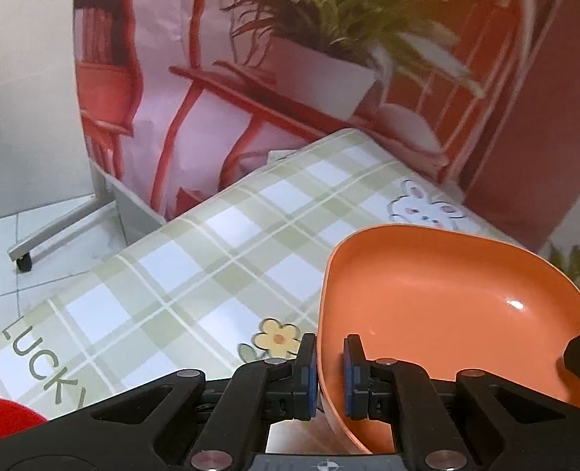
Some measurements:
[request] Say whether the spot at [333, 391] sits closer to the lens than the spot at [457, 256] does.
[reply] Yes.
[request] Using depth, how far is the spot at [105, 443] from the spot at [412, 290]? A rough figure will do. Don't use digits.
[reply] Seven inches.
[request] By how much does the camera's distance to the spot at [560, 263] exceed its distance to the spot at [563, 309]? A rough figure will do. Don't use digits.
[reply] Eight inches.
[request] At what distance from the camera does the spot at [105, 443] appear? A rough figure will do. Don't use digits.
[reply] Two inches.
[request] please estimate depth for the spot at [412, 290]
A rough figure will do. Don't use digits.
[reply] Eight inches.
[request] what is distance of the spot at [41, 345] to the camera
A rough figure will do. Don't use digits.
[reply] Eight inches.
[request] What is the direct line distance between the spot at [560, 263] and the spot at [457, 256]? A rough figure will do. Don't use digits.
[reply] Eleven inches.
